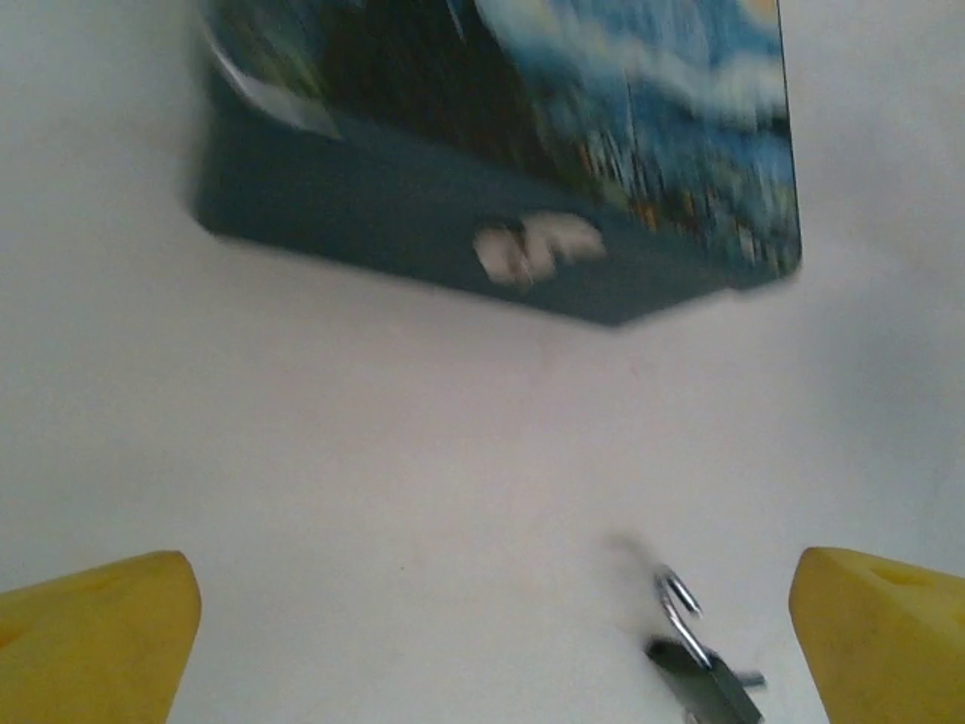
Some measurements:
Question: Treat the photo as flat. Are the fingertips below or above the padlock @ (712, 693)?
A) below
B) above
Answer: B

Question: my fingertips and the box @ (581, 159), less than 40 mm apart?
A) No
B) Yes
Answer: A

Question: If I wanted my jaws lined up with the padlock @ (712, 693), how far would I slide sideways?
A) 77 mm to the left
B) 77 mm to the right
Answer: B

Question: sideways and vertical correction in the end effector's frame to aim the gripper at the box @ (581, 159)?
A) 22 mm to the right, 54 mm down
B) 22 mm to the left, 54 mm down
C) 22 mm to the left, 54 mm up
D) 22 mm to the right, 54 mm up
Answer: D

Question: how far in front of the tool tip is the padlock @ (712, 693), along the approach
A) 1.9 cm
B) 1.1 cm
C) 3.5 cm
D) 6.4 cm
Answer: D

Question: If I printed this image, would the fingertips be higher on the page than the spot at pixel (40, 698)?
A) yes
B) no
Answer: A

